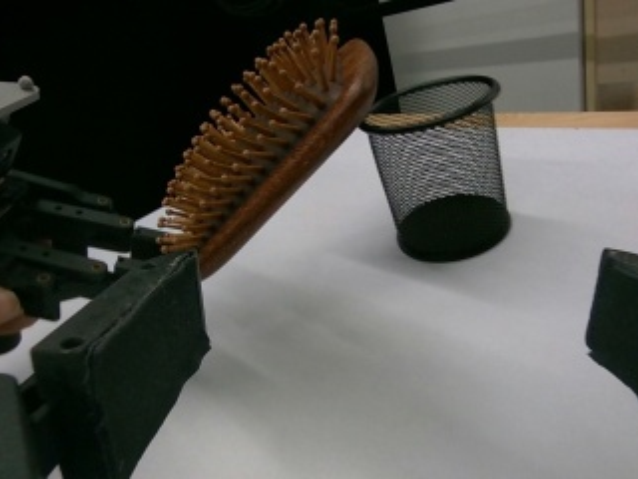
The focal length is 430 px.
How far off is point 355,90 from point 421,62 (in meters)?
1.651

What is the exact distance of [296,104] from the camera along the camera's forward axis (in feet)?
0.543

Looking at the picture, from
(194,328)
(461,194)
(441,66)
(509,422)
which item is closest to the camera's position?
(194,328)

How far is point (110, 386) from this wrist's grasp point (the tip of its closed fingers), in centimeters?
6.9

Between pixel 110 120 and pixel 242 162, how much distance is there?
127.4 cm

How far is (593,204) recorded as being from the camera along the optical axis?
0.927ft

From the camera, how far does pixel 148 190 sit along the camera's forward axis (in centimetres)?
139.9

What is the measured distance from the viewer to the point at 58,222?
0.817 feet

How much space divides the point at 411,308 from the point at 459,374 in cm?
5.9

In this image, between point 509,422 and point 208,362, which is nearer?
point 509,422

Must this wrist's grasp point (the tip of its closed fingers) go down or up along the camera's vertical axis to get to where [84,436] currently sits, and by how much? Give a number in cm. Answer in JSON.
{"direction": "down", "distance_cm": 2.1}

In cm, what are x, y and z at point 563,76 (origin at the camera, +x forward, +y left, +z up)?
(129.0, -76.7, 51.1)

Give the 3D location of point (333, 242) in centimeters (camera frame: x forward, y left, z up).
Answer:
(35.5, -1.3, -0.2)

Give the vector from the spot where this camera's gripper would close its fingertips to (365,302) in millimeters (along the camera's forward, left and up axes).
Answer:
(166, -12, -34)

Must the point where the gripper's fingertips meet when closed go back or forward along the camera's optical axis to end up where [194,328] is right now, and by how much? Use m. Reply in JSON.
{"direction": "back", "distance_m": 0.022}

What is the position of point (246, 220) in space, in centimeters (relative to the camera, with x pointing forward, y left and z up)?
(17.6, 2.8, 0.8)

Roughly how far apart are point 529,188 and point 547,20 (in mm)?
1216

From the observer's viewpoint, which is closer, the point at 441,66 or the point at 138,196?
the point at 138,196

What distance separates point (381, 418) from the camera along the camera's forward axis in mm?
200

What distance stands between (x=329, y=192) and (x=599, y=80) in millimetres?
1247

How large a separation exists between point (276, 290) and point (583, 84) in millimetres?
1366

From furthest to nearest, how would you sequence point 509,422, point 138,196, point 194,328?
point 138,196 → point 509,422 → point 194,328

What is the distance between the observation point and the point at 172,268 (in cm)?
8.4

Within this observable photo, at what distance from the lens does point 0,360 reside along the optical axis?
0.363 meters

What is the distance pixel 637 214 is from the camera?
0.852 feet

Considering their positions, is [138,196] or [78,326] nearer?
[78,326]

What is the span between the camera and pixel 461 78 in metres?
0.284
